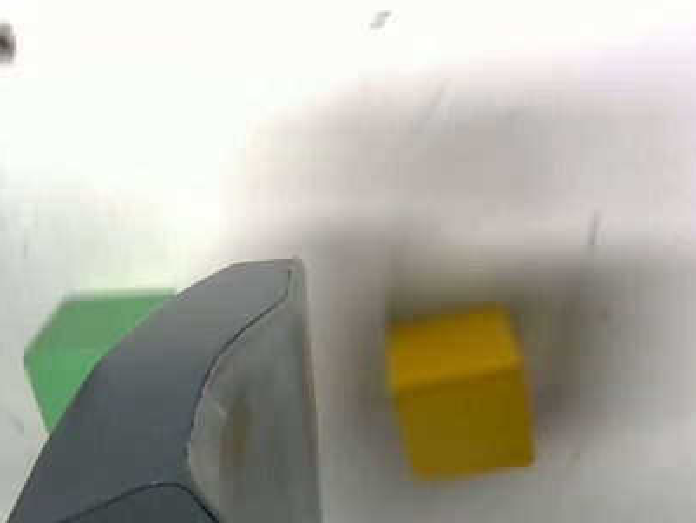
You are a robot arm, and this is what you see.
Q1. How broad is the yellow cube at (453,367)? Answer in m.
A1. about 0.041 m

